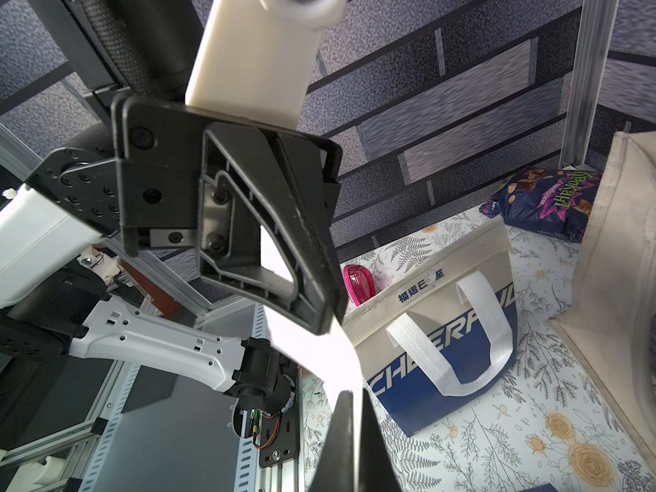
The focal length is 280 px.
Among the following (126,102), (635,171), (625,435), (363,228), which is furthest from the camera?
(363,228)

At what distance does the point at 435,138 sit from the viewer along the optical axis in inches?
22.67

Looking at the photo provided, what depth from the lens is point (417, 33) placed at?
459mm

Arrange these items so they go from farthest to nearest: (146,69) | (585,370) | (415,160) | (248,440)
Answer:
1. (415,160)
2. (248,440)
3. (585,370)
4. (146,69)

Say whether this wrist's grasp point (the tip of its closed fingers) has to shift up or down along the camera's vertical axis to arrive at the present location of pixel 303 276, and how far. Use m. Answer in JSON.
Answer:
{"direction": "up", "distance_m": 0.042}

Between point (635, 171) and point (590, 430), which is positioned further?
point (590, 430)

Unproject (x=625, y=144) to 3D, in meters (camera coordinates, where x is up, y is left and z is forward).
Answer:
(0.086, -0.270, 0.228)

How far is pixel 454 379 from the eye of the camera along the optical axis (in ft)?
0.939

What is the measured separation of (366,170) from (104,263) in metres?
1.053

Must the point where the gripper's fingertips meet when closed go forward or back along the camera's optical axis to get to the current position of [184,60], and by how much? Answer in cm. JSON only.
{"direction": "forward", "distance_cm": 5.9}

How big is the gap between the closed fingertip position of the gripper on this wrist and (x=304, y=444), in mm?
453

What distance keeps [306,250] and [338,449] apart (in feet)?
0.170

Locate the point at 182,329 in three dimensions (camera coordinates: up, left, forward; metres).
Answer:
(-0.112, 0.206, 0.412)

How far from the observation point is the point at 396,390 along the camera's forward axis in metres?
0.313

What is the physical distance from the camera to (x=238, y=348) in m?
0.443

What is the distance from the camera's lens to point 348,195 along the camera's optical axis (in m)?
0.640

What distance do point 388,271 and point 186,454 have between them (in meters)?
0.522

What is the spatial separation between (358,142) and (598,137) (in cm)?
51.3

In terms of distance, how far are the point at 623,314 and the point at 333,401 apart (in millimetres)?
393

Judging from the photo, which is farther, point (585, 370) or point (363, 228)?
point (363, 228)

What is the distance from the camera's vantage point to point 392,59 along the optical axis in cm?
47.9

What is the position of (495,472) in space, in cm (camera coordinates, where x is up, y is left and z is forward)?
(-27.3, -21.6, 33.6)

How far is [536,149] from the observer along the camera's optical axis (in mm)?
613

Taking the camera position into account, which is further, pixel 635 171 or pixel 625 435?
pixel 625 435

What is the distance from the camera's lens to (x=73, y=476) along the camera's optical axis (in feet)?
2.061

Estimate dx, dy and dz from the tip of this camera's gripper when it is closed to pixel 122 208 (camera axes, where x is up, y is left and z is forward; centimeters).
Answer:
(6.6, 9.3, 2.7)

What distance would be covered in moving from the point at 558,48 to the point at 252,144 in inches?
26.72
